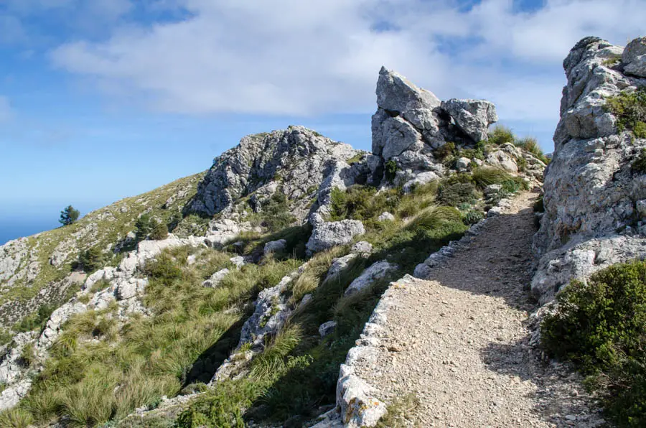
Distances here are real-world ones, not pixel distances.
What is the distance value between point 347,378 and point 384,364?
58cm

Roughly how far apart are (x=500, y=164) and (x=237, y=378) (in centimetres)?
1514

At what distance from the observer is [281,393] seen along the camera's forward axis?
17.0 ft

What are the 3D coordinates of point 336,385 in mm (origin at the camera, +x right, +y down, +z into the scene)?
(193, 2488, 4969)

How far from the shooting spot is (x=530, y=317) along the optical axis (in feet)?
17.5

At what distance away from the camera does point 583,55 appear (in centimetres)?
1089

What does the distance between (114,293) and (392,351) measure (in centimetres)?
1334

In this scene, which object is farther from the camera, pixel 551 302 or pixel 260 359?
pixel 260 359

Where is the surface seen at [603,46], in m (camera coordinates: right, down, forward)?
(8.51, -5.09, 10.38)

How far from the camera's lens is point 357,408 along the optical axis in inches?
146

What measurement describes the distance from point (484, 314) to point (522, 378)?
1.75 metres

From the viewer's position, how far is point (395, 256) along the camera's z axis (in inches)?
379

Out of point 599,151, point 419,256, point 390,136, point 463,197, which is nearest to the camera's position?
point 599,151

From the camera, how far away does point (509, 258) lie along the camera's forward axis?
325 inches

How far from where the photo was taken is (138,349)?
10758 millimetres

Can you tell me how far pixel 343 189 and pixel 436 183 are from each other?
4.90 m

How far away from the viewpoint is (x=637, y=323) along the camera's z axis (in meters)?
3.68

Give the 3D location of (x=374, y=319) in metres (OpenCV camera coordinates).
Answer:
(0.86, 1.76, 5.72)

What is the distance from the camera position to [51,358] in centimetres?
1084

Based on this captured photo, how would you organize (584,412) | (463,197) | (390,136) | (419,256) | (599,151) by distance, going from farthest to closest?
1. (390,136)
2. (463,197)
3. (419,256)
4. (599,151)
5. (584,412)

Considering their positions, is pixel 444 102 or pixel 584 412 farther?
pixel 444 102

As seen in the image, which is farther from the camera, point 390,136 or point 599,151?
point 390,136

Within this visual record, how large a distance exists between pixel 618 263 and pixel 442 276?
329 cm
